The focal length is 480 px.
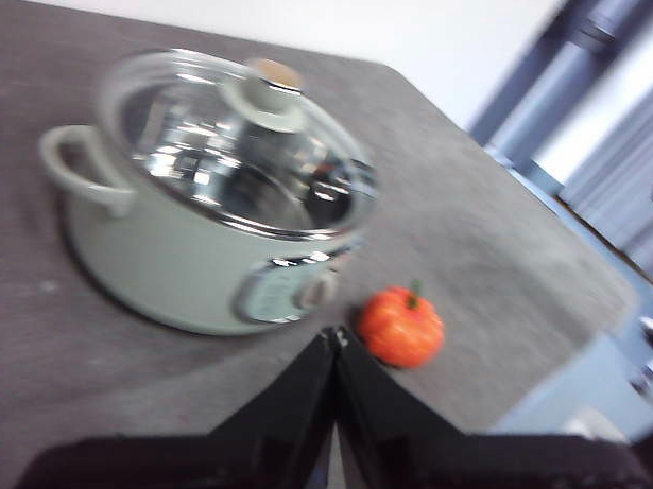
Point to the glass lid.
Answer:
[241,138]

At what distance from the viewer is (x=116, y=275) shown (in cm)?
36.1

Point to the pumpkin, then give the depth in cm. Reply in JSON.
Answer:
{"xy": [401, 327], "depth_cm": 45.7}

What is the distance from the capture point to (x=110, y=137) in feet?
1.064

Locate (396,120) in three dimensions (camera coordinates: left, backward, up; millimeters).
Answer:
(-142, -977, 252)

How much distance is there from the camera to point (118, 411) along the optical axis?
339mm

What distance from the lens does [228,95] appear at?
36.9 centimetres

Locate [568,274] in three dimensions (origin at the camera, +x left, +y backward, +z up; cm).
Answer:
(-40.6, -80.6, -5.0)

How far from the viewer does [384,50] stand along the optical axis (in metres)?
1.221

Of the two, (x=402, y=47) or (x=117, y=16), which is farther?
(x=402, y=47)

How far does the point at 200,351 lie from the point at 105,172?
16.1cm

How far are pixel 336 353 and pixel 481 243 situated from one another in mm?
683

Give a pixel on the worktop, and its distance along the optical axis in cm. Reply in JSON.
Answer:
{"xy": [496, 255], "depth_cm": 74.6}

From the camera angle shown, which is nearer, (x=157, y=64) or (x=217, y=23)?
(x=157, y=64)

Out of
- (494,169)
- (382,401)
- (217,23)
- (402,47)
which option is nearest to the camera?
(382,401)

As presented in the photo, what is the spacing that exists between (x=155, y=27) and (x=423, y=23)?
705 millimetres

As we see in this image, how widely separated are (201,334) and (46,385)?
0.117 meters

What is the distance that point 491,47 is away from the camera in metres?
1.488

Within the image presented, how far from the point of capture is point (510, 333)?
61.0 centimetres

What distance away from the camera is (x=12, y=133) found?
48.5 cm
